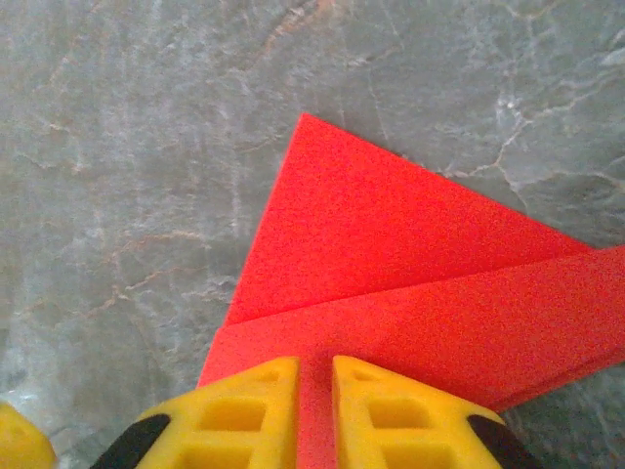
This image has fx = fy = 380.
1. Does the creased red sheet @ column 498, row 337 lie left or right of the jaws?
right
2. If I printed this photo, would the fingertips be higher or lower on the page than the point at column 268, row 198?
lower
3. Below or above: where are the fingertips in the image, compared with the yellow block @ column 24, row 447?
above
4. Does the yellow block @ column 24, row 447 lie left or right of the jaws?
left
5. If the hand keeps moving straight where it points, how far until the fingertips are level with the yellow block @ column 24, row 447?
1.3 in
